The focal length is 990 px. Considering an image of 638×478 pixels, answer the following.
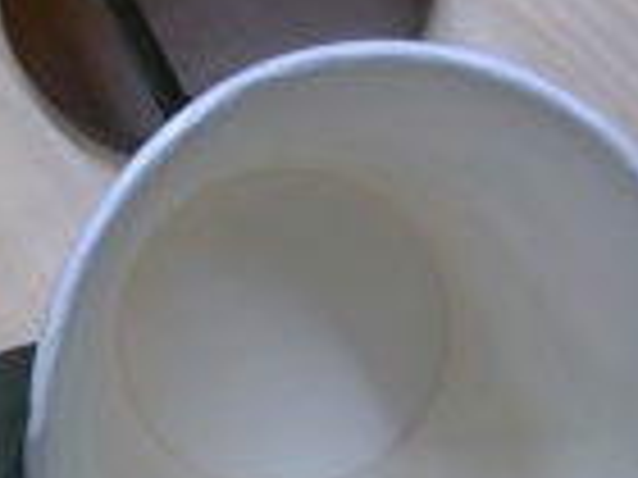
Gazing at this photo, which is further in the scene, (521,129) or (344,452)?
(344,452)

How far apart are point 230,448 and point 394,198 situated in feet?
0.16

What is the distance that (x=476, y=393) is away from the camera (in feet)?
0.45

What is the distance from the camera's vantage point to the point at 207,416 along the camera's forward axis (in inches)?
5.92

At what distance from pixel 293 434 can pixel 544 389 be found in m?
0.05

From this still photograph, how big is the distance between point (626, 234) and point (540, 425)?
3.5cm

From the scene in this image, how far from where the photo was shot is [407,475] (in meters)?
0.14

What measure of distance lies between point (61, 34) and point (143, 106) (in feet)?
0.10

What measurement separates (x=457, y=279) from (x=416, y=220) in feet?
0.03

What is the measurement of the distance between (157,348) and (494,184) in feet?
0.21

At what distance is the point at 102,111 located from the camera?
22.9cm

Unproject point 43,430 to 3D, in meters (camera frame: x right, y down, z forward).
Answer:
(-0.021, 0.015, 0.076)

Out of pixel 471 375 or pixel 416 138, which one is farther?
pixel 471 375

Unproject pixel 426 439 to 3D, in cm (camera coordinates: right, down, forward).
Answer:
(1.6, 3.0, 14.8)

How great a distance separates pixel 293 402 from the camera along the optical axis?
0.15 m

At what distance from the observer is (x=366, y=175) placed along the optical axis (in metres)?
0.13

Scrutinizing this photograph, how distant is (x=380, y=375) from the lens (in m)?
0.15

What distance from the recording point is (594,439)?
0.10 meters

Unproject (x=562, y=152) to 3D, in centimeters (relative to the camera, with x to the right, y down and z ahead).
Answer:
(2.1, -0.7, 8.9)

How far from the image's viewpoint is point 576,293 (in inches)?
4.00
